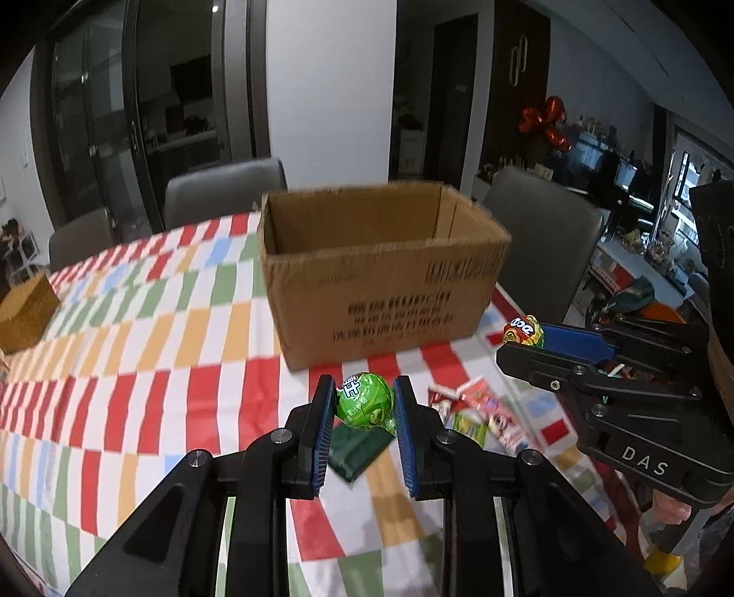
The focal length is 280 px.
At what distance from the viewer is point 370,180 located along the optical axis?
1345mm

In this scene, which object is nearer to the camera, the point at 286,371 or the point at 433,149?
the point at 286,371

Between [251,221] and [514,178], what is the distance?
70.1 cm

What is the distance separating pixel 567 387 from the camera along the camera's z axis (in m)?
0.09

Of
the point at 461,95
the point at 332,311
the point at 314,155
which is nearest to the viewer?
the point at 332,311

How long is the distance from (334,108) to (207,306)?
3.762 ft

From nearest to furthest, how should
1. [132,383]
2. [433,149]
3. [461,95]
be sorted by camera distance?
[132,383], [461,95], [433,149]

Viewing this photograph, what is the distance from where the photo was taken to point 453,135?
2.43m

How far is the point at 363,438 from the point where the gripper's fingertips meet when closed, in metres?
0.13

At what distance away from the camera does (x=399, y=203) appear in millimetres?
335

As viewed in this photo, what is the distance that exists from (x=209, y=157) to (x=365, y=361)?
3299 millimetres

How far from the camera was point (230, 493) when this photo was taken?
0.07 metres

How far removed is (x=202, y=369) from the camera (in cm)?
29.1

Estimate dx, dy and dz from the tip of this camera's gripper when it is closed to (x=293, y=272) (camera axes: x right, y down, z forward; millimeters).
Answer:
(-52, -64, 73)

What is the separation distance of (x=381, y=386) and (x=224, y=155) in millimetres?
1663

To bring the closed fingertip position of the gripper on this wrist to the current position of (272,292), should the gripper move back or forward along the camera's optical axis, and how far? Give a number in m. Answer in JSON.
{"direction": "forward", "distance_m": 0.083}

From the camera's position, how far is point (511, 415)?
0.25m

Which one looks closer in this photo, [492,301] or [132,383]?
[132,383]

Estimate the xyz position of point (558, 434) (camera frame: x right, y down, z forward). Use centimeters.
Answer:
(21.5, 13.4, 23.6)

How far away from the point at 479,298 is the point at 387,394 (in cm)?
21.2

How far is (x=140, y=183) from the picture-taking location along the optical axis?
1.05 meters

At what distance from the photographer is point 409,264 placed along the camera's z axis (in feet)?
0.74

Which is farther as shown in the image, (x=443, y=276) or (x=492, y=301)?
(x=492, y=301)

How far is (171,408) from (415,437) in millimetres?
293

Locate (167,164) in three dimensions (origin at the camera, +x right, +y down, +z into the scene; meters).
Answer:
(-2.269, -1.705, 2.337)

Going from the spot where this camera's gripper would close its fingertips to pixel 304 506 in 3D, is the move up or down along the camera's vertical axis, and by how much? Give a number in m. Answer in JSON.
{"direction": "down", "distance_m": 0.130}

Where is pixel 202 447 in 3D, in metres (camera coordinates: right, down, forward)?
(-0.159, 0.133, 0.223)
